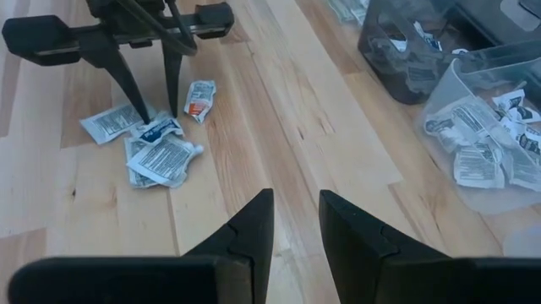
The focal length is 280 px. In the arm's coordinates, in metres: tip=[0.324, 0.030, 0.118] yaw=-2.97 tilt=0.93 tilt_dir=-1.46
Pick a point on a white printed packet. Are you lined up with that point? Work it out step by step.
White printed packet: pixel (199, 102)
Going straight down, the gripper lands at: (269, 264)
Gap right in the picture ≈ -0.075 m
Gap up in the picture ≈ 0.156 m
Picture right, in the arm's axes = (cos(yaw), sin(yaw)) = (cos(-2.97), sin(-2.97)) = (-0.985, -0.171)
Picture up, in the arm's axes = (-sin(yaw), cos(yaw)) = (0.171, -0.985)
Move = gap right × picture right + gap up × picture up = -0.075 × (-0.985, -0.171) + 0.156 × (0.171, -0.985) = (0.101, -0.141) m
Target = tip + move = (0.324, 0.030) + (0.101, -0.141) = (0.425, -0.111) m
Length of the move = √(0.101² + (-0.141)²) = 0.173 m
Lined up (within 0.02 m)? 0.173 ≥ 0.02, so no
